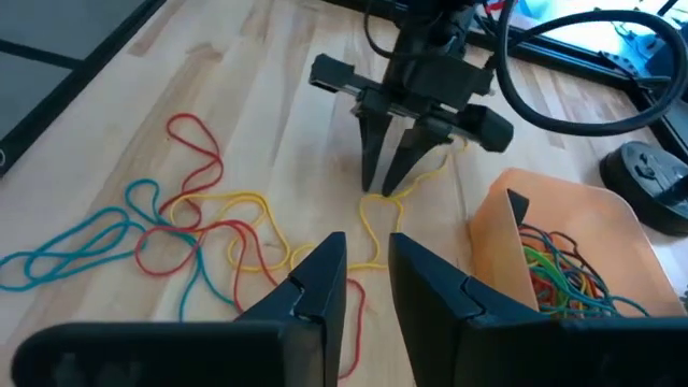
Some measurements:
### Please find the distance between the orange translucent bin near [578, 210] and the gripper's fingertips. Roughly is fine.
30 cm

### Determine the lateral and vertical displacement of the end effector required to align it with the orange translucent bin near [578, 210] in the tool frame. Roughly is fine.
right: 21 cm; down: 8 cm

